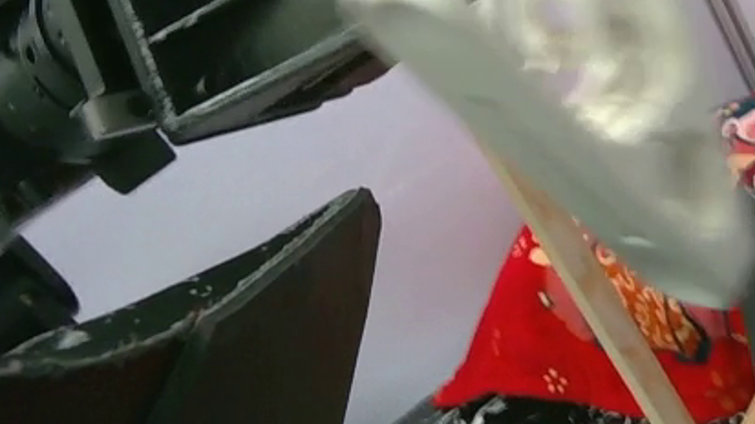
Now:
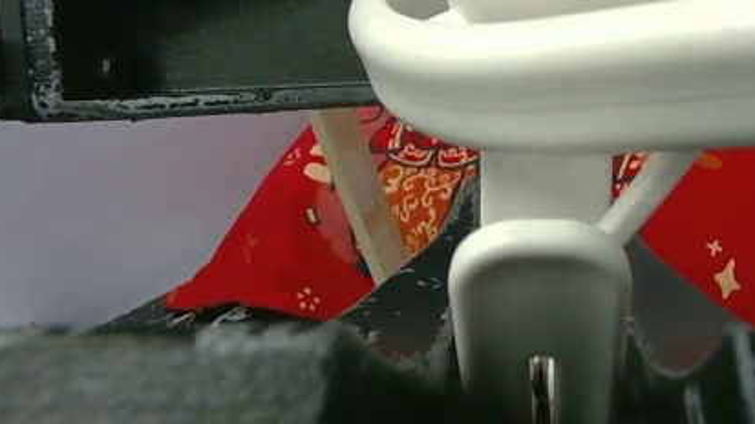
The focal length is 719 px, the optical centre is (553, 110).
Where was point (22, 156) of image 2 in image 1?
hidden
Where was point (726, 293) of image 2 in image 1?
out of view
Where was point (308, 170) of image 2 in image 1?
[532, 256]
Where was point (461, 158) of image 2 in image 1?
hidden
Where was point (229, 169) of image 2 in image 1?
[468, 269]
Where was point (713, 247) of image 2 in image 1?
out of view
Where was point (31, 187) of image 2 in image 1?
hidden
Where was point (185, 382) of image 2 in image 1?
on the gripper
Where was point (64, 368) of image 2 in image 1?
on the gripper
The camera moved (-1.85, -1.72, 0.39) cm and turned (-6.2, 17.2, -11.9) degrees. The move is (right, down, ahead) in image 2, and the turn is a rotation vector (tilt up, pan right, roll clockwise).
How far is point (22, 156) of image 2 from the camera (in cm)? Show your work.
Match in image 1: hidden, so can't triangulate
Estimated depth: about 71.3 cm
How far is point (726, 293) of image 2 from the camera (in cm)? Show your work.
Match in image 1: out of view, so can't triangulate
Estimated depth: about 48.6 cm
